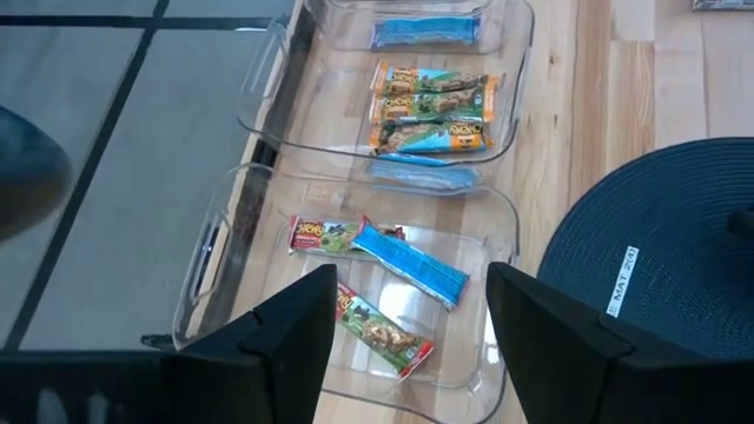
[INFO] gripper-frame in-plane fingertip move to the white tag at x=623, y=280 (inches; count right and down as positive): (8, 5)
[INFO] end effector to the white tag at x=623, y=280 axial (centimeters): 20
